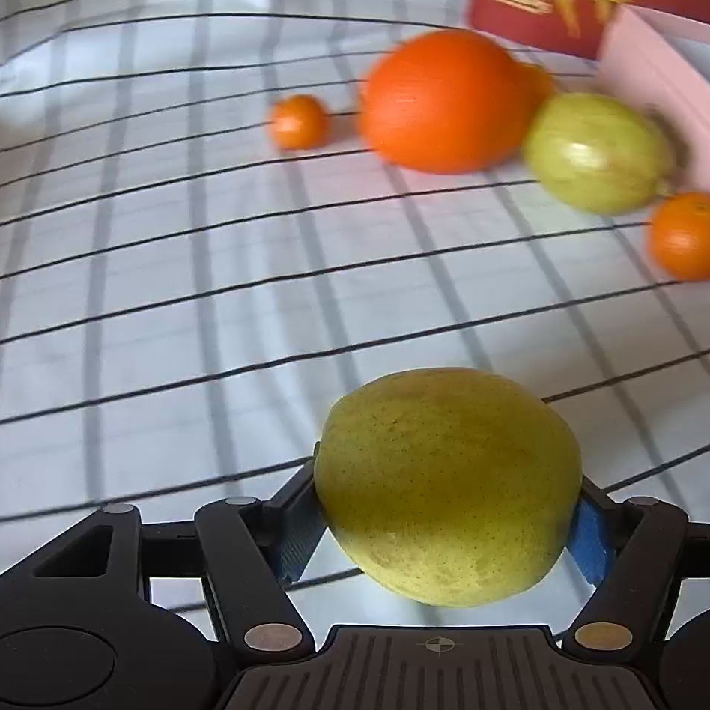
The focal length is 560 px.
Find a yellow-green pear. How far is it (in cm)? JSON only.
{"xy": [448, 482], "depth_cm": 10.6}
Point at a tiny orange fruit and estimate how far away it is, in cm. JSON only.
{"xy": [299, 121], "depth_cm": 25.4}
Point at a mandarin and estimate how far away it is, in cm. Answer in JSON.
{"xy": [693, 235], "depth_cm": 22.5}
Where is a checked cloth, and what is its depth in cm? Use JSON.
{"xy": [99, 293], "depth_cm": 20.2}
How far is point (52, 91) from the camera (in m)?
0.261
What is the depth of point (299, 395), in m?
0.188
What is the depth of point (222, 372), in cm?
18.9
